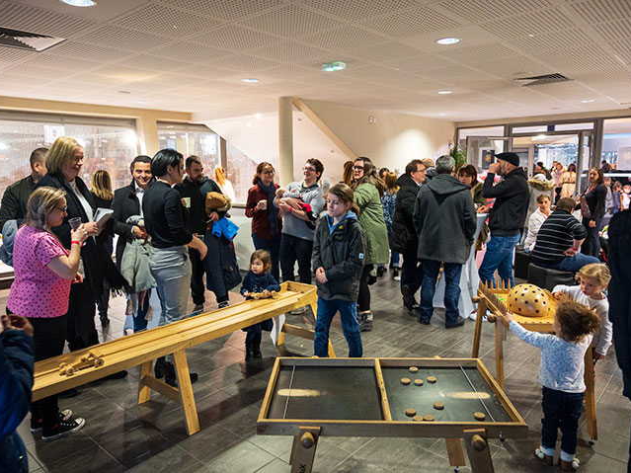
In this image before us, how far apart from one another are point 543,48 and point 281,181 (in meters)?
4.46

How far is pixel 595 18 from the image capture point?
3625 millimetres

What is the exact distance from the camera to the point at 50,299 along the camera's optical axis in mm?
2421

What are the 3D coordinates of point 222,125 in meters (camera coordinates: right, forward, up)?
(-2.13, 10.36, 2.54)

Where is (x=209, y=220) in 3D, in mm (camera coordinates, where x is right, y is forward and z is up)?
(-995, 4250, 149)

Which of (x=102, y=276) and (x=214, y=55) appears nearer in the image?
(x=102, y=276)

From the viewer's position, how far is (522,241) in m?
8.52

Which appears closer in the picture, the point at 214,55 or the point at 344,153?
the point at 214,55

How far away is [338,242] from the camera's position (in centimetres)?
306

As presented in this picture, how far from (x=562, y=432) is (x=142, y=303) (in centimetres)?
309

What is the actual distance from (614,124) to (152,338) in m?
14.3

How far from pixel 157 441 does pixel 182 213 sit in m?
1.39

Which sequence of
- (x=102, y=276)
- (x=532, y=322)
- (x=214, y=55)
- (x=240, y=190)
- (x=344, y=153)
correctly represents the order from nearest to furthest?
(x=532, y=322) < (x=102, y=276) < (x=214, y=55) < (x=344, y=153) < (x=240, y=190)

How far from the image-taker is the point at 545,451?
7.58 ft

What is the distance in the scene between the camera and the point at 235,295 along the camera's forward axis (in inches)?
213

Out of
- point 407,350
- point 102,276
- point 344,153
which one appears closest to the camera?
point 102,276

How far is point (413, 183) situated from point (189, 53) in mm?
2678

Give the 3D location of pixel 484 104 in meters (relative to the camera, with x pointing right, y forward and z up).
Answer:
(3.31, 8.88, 2.59)

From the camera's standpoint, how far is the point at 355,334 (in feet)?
10.3

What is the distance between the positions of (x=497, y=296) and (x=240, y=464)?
5.97 feet

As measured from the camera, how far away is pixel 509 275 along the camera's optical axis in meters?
5.00

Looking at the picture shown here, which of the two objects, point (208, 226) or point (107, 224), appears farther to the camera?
point (208, 226)

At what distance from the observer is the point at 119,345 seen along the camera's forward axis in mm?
2527
